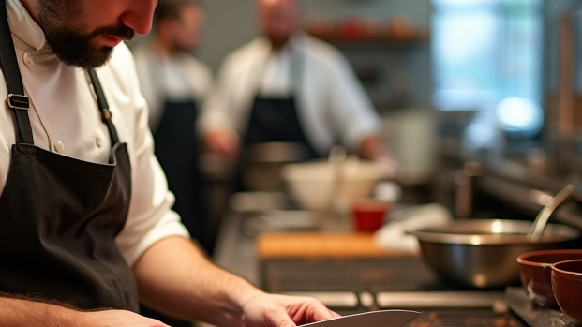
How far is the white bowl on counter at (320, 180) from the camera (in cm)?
276.9
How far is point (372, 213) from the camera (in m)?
2.521
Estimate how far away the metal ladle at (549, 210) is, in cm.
166.8
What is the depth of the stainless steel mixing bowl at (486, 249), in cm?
165.3
